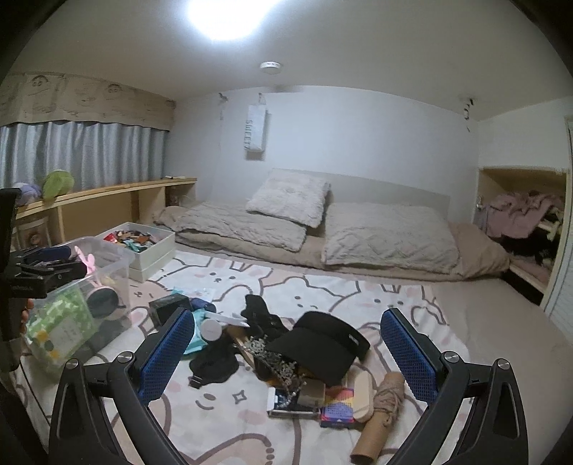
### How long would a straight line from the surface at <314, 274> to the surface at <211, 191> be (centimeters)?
100.3 cm or so.

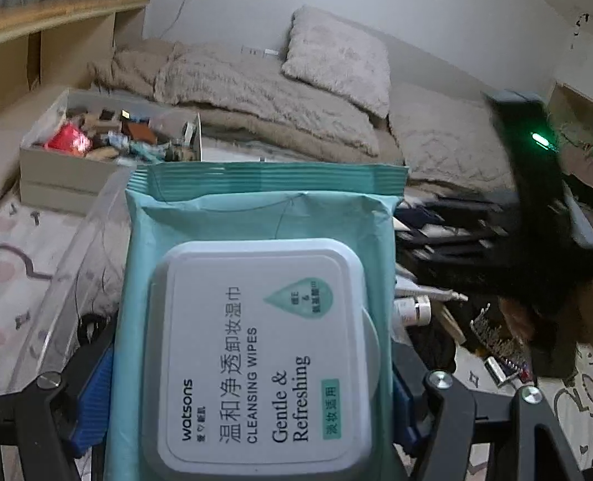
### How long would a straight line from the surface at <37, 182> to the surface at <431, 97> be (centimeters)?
129.3 cm or so.

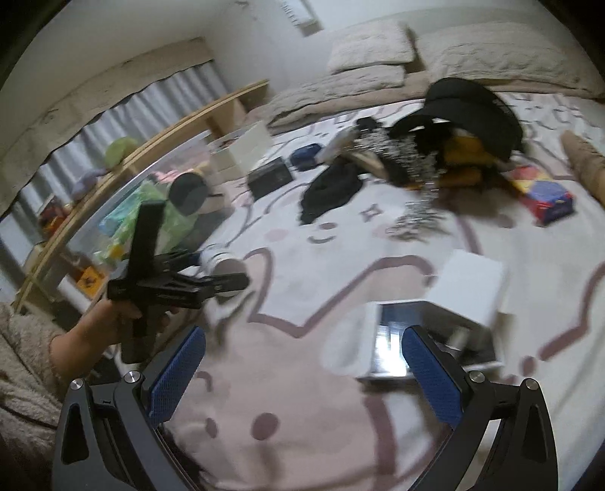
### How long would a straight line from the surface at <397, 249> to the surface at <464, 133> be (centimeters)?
15.6 cm or so.

